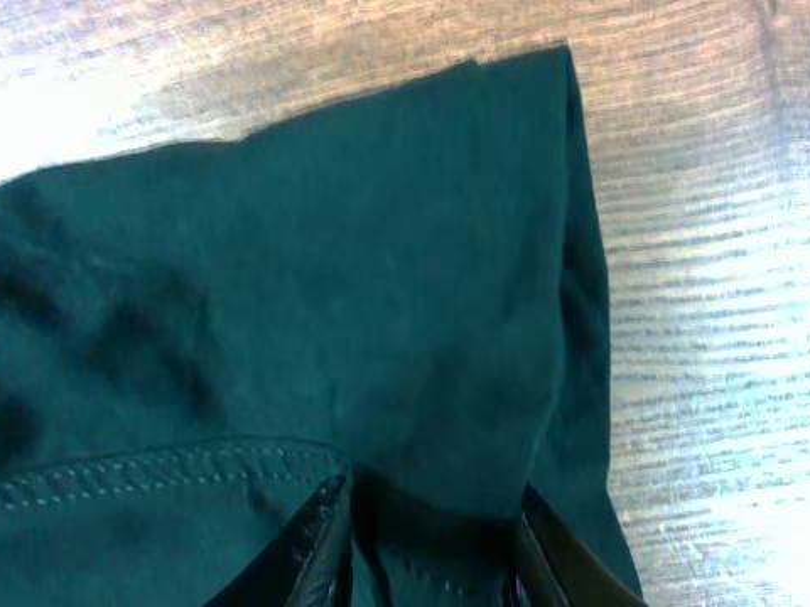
- What is the projected distance from the fingertips to the dark cloth @ (318, 284) along the approach direction? Answer in a sentence.
- The approach depth from the fingertips to the dark cloth @ (318, 284) is about 1.5 inches.
- I'm trying to aim at the dark cloth @ (318, 284) — tell me the sideways and up/down shift. Answer in a sentence.
- Pointing the fingers straight at the dark cloth @ (318, 284) calls for a shift of 1.0 inches left and 1.0 inches up.
